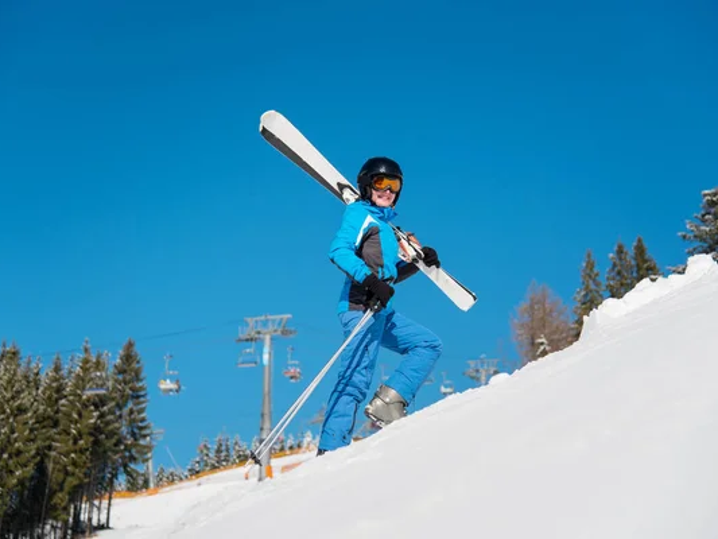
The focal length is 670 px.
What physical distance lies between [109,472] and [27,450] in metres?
15.1

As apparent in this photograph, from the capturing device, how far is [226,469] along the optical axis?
204ft

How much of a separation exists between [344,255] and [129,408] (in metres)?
53.5

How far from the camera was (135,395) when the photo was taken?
55039mm

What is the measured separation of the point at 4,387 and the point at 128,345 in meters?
17.2

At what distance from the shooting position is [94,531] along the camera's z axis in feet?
163

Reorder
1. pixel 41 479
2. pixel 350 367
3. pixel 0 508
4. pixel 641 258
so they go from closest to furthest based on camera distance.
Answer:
pixel 350 367 → pixel 0 508 → pixel 41 479 → pixel 641 258

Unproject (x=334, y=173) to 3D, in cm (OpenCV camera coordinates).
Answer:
(-27, -107, 742)

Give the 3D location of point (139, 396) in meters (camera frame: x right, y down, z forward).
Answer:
(-18.12, 10.50, 55.32)

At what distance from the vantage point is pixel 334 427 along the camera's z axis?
5625 millimetres

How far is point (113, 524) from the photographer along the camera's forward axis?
5057 centimetres

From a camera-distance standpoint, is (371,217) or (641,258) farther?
(641,258)

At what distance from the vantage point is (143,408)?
182ft

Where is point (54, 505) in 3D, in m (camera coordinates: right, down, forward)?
(-19.25, 14.95, 42.38)

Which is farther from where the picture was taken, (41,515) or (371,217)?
(41,515)

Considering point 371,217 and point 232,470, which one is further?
point 232,470

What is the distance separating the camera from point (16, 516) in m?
41.8

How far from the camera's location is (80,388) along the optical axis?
145 ft

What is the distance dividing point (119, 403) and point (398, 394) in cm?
5199

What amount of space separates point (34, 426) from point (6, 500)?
14.7 ft

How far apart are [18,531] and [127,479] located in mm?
11480

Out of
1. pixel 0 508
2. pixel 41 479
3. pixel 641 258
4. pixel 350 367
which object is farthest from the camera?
pixel 641 258

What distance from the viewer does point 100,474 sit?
50630mm
